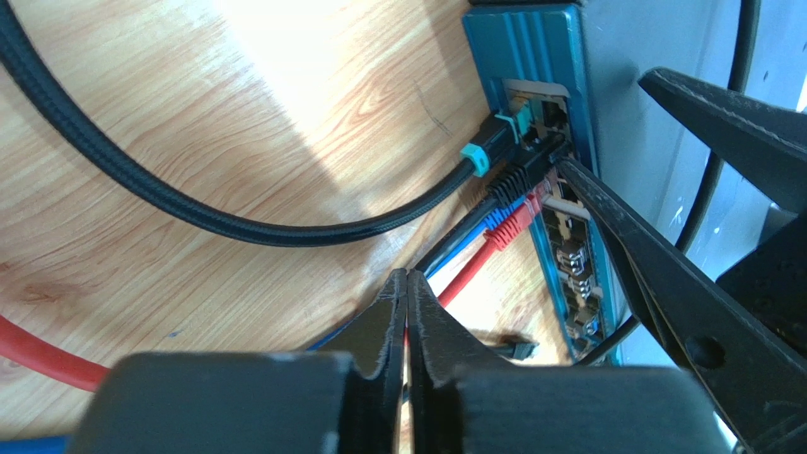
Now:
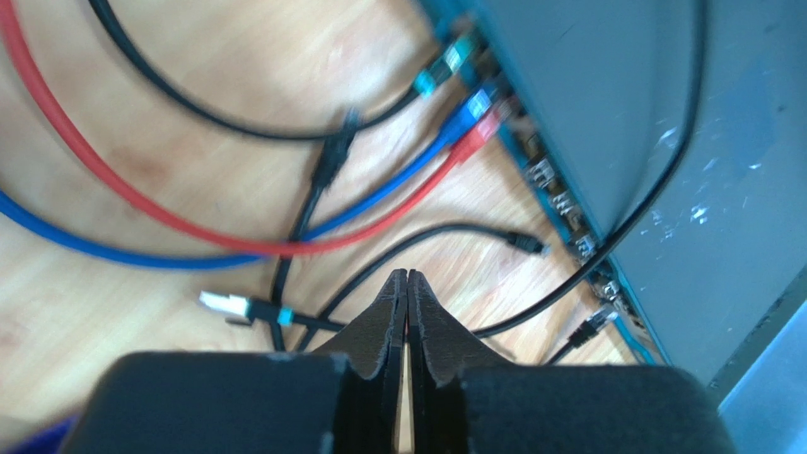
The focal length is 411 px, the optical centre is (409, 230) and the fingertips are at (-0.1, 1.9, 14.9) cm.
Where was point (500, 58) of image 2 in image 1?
[577, 136]
